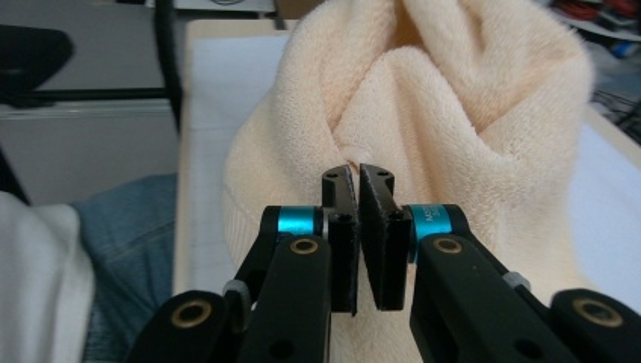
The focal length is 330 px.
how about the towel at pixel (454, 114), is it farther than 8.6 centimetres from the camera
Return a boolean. true
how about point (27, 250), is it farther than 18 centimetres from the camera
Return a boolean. true
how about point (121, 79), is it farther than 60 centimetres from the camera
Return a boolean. true
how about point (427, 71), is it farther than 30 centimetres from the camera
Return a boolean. false
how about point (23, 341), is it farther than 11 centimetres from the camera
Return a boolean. true
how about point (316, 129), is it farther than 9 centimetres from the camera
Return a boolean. true
